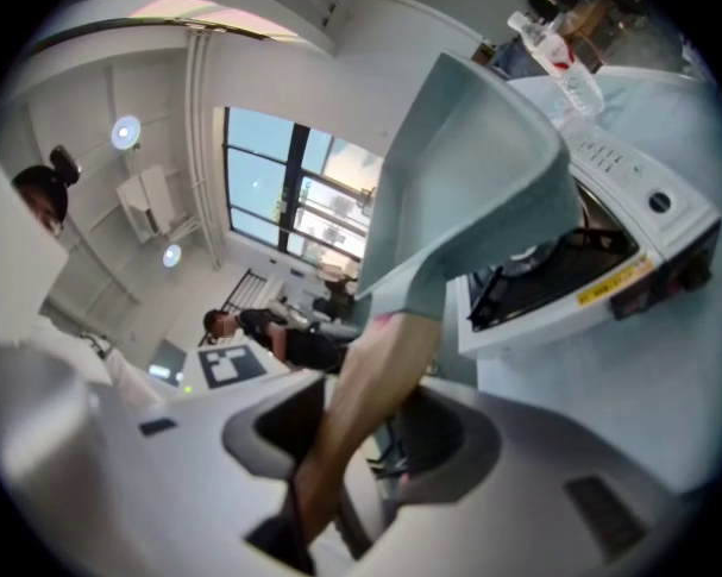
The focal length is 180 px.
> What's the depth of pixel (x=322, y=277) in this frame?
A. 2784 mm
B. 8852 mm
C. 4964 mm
C
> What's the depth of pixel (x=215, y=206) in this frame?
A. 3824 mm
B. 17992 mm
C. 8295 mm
A
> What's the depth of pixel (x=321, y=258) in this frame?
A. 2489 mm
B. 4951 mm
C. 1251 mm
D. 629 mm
B
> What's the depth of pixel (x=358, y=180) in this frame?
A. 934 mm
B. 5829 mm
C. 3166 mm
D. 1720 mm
C
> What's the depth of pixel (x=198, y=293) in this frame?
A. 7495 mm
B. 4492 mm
B
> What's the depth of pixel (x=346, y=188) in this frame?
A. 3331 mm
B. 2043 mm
A
